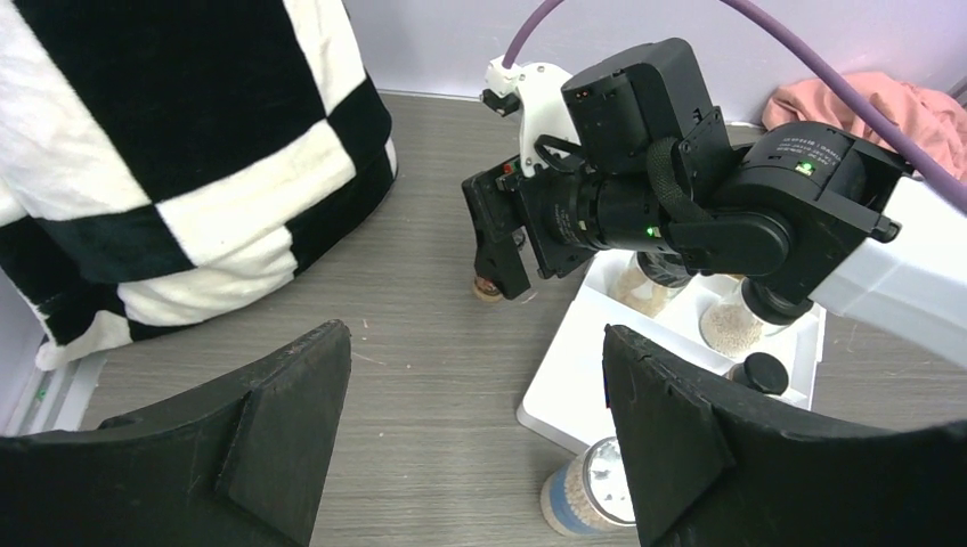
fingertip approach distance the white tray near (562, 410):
123 mm
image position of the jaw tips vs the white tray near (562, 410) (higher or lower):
Higher
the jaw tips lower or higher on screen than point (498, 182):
Lower
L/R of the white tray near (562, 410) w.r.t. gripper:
Right
